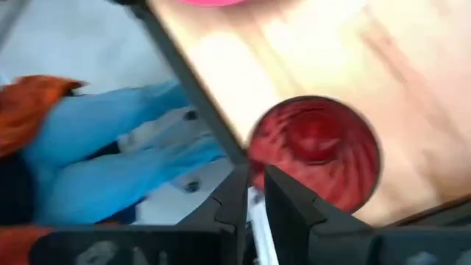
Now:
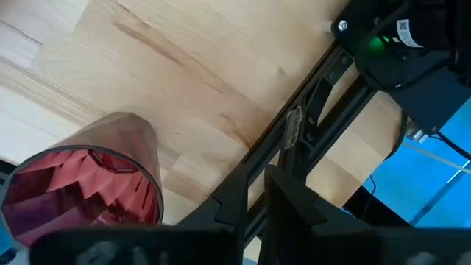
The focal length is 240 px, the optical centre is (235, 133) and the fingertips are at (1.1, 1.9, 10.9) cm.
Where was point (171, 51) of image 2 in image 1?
[402, 72]
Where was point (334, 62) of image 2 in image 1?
out of view
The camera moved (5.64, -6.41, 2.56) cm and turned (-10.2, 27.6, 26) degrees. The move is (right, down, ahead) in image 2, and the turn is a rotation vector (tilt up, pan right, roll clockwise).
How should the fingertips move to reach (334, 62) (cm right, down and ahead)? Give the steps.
Match in image 1: out of view, so can't triangulate
Estimated depth ≈ 24.2 cm
Right of the camera = (x - centre x) * depth / focal length = (334 - 235) * 24.2 / 240 = 10.0 cm
Down from the camera = (y - centre y) * depth / focal length = (62 - 133) * 24.2 / 240 = -7.2 cm
Offset = (right, down, depth) - fingertips = (10.0, -7.2, 24.2) - (1.1, 1.9, 10.9) = (8.9, -9.1, 13.3) cm
Between the fingers? no
